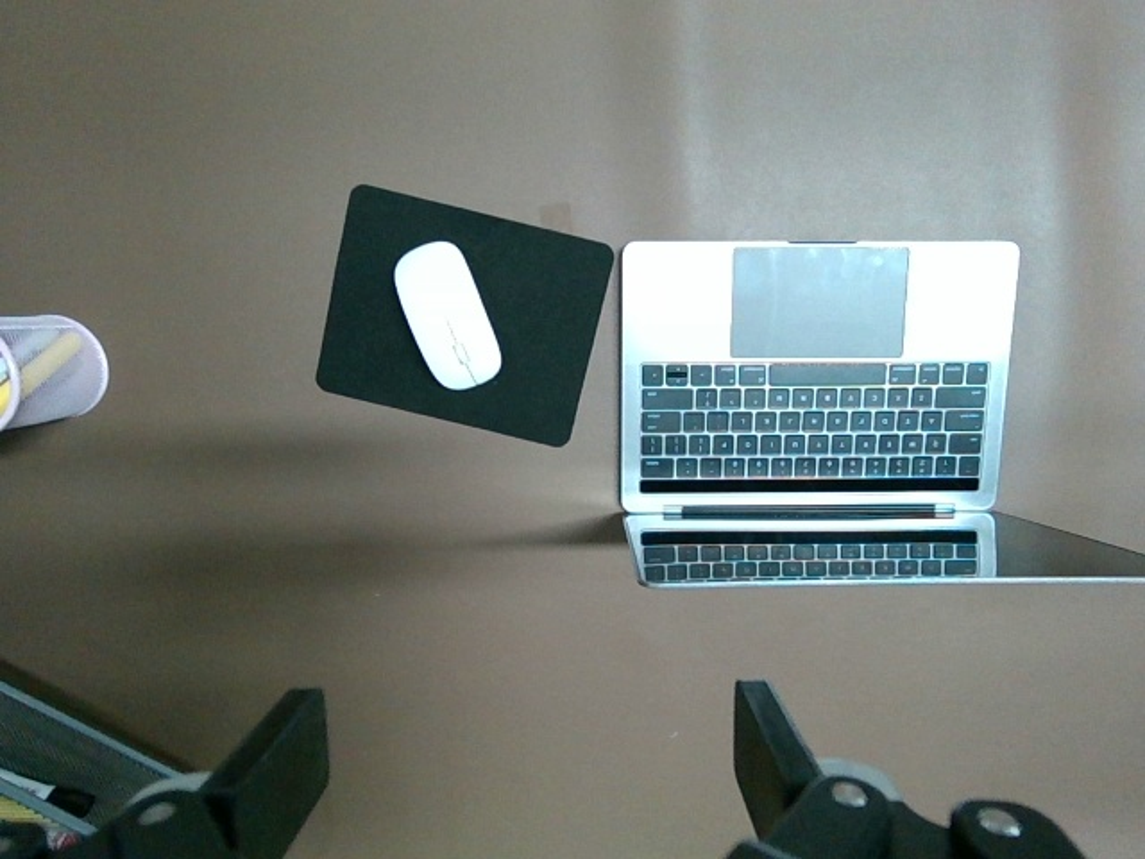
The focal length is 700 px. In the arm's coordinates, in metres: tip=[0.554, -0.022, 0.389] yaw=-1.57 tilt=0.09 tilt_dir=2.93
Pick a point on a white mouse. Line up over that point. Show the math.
White mouse: pixel (439, 296)
Going straight down, the gripper lands at: (574, 430)
Offset right in the picture ≈ -0.097 m
Offset up in the picture ≈ 0.106 m
Picture right, in the arm's axes = (cos(yaw), sin(yaw)) = (cos(-1.57), sin(-1.57)) = (0.001, -1.000)
Picture up, in the arm's axes = (-sin(yaw), cos(yaw)) = (1.000, 0.001)
Move = offset right · picture right + offset up · picture up = -0.097 · (0.001, -1.000) + 0.106 · (1.000, 0.001) = (0.106, 0.097) m
Goal = tip + move = (0.554, -0.022) + (0.106, 0.097) = (0.660, 0.075) m
Length of the move = √(0.106² + 0.097²) = 0.144 m
Already lined up (within 0.02 m)? 0.144 ≥ 0.02, so no
